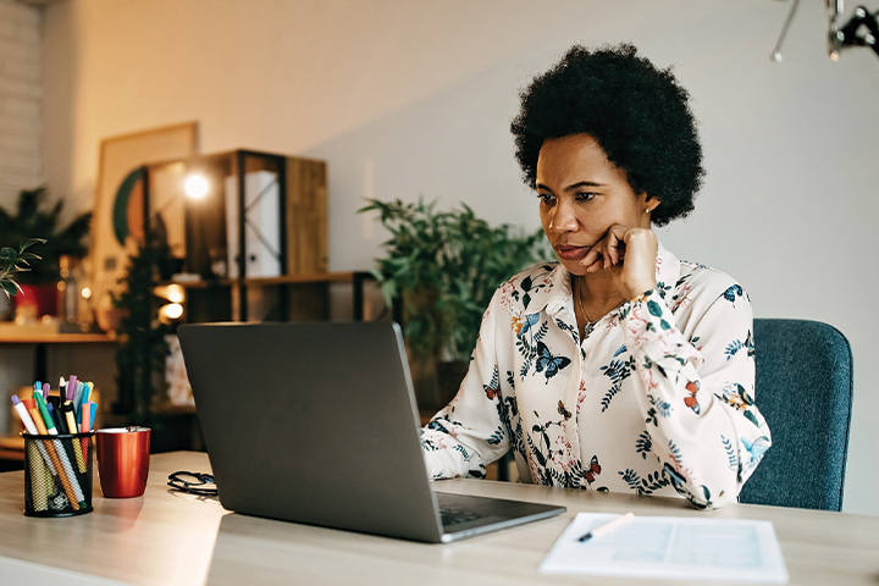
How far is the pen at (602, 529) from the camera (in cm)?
88.0
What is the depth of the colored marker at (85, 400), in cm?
111.6
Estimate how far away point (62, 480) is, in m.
1.044
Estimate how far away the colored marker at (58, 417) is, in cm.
106.9
